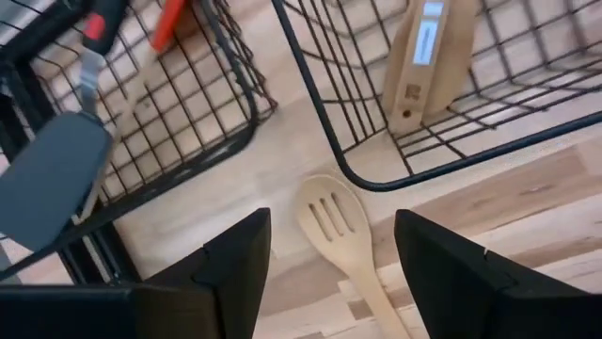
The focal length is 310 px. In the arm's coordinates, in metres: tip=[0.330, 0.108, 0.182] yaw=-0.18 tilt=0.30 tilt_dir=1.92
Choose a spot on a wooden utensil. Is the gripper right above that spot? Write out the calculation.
Wooden utensil: at (428, 56)
Where the gripper would land: (345, 175)
Gap right in the image ≈ 0.063 m
Gap up in the image ≈ 0.095 m
Image right, in the arm's axes = (cos(yaw), sin(yaw)) = (cos(-0.18), sin(-0.18)) = (0.984, -0.179)
Image up, in the arm's axes = (-sin(yaw), cos(yaw)) = (0.179, 0.984)
Move = gap right × image right + gap up × image up = 0.063 × (0.984, -0.179) + 0.095 × (0.179, 0.984) = (0.079, 0.082) m
Goal = tip + move = (0.330, 0.108) + (0.079, 0.082) = (0.409, 0.190) m
Distance to move = √(0.079² + 0.082²) = 0.114 m
Lined up (within 0.02 m)? 0.114 ≥ 0.02, so no
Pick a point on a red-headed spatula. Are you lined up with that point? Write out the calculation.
Red-headed spatula: at (170, 20)
Where the gripper would land: (345, 175)
Gap right in the image ≈ -0.149 m
Gap up in the image ≈ 0.138 m
Image right, in the arm's axes = (cos(yaw), sin(yaw)) = (cos(-0.18), sin(-0.18)) = (0.984, -0.179)
Image up, in the arm's axes = (-sin(yaw), cos(yaw)) = (0.179, 0.984)
Move = gap right × image right + gap up × image up = -0.149 × (0.984, -0.179) + 0.138 × (0.179, 0.984) = (-0.122, 0.162) m
Goal = tip + move = (0.330, 0.108) + (-0.122, 0.162) = (0.208, 0.270) m
Distance to move = √((-0.122)² + 0.162²) = 0.203 m
Lined up (within 0.02 m)? 0.203 ≥ 0.02, so no
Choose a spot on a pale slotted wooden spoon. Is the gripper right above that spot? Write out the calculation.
Pale slotted wooden spoon: at (331, 218)
Where the gripper would land: (345, 175)
Gap right in the image ≈ -0.013 m
Gap up in the image ≈ -0.042 m
Image right, in the arm's axes = (cos(yaw), sin(yaw)) = (cos(-0.18), sin(-0.18)) = (0.984, -0.179)
Image up, in the arm's axes = (-sin(yaw), cos(yaw)) = (0.179, 0.984)
Move = gap right × image right + gap up × image up = -0.013 × (0.984, -0.179) + (-0.042) × (0.179, 0.984) = (-0.020, -0.039) m
Goal = tip + move = (0.330, 0.108) + (-0.020, -0.039) = (0.310, 0.069) m
Distance to move = √((-0.020)² + (-0.039)²) = 0.044 m
Lined up (within 0.02 m)? 0.044 ≥ 0.02, so no
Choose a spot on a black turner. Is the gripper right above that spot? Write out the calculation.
Black turner: at (56, 174)
Where the gripper would land: (345, 175)
Gap right in the image ≈ -0.251 m
Gap up in the image ≈ 0.005 m
Image right, in the arm's axes = (cos(yaw), sin(yaw)) = (cos(-0.18), sin(-0.18)) = (0.984, -0.179)
Image up, in the arm's axes = (-sin(yaw), cos(yaw)) = (0.179, 0.984)
Move = gap right × image right + gap up × image up = -0.251 × (0.984, -0.179) + 0.005 × (0.179, 0.984) = (-0.246, 0.050) m
Goal = tip + move = (0.330, 0.108) + (-0.246, 0.050) = (0.084, 0.158) m
Distance to move = √((-0.246)² + 0.050²) = 0.251 m
Lined up (within 0.02 m)? 0.251 ≥ 0.02, so no
